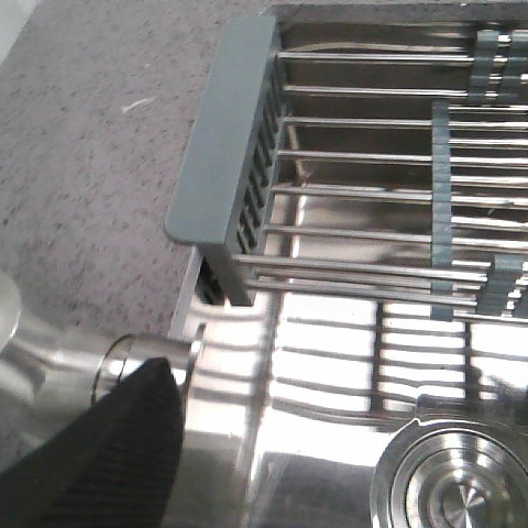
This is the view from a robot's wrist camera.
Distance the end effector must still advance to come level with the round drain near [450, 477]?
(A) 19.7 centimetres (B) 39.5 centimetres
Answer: A
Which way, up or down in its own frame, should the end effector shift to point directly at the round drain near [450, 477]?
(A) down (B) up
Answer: A
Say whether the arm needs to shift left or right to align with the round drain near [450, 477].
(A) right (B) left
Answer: A
